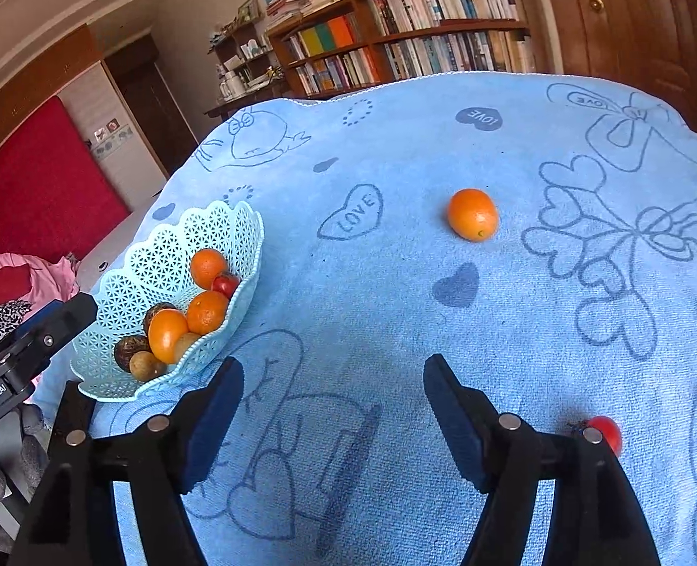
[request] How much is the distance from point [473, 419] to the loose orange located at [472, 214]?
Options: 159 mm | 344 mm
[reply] 159 mm
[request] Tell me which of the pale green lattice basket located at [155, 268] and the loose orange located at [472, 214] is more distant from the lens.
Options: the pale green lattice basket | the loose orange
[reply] the pale green lattice basket
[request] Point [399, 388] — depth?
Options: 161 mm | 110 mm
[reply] 161 mm
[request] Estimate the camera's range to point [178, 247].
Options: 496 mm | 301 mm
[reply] 301 mm
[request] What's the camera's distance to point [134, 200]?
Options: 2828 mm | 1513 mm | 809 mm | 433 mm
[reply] 2828 mm
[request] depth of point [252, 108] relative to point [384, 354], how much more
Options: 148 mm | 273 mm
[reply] 273 mm
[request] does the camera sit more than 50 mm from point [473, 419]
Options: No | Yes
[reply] Yes
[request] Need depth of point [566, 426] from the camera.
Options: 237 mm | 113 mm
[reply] 113 mm
